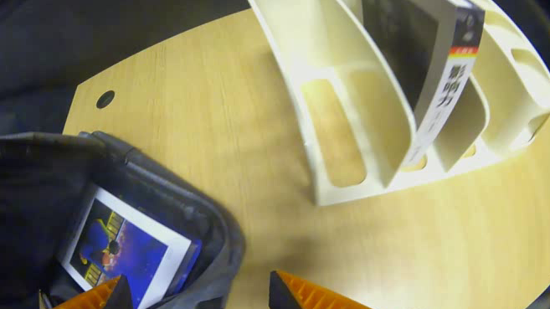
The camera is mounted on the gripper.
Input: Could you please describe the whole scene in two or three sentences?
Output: A light wooden table holds a cream plastic rack with a book standing upright in it. At the left is an open black bag with a blue and white book or box inside. Two orange and black gripper tips show at the bottom edge.
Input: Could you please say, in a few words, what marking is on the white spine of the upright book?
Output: Large black Chinese characters
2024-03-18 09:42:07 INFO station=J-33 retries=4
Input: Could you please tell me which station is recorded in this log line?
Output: Station J-33
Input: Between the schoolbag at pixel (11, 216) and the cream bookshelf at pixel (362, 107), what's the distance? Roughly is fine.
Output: Approximately 44 cm.
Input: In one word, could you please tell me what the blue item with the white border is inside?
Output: Bag
